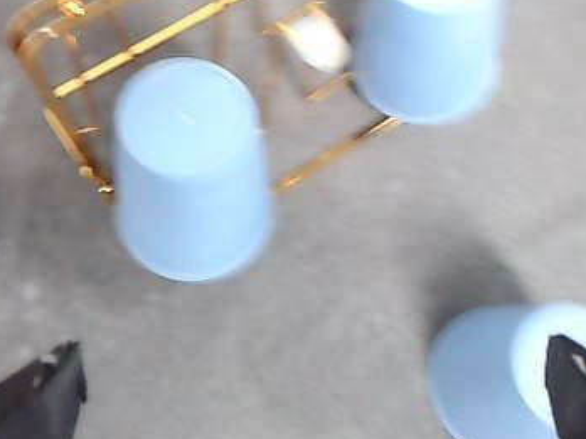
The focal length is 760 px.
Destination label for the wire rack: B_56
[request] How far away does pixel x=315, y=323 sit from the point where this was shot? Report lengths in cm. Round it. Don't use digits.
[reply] Forty-five centimetres.
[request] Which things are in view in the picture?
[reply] The picture shows light blue cups, a gold wire rack, a small white object, a grey surface and dark gripper fingers.
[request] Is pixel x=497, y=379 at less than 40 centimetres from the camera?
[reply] Yep.
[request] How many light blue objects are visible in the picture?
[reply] Three
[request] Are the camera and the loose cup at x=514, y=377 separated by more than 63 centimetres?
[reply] Nope.
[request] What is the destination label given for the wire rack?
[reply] The destination label given for the wire rack is B_56.
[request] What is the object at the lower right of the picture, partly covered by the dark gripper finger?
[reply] A light blue cup
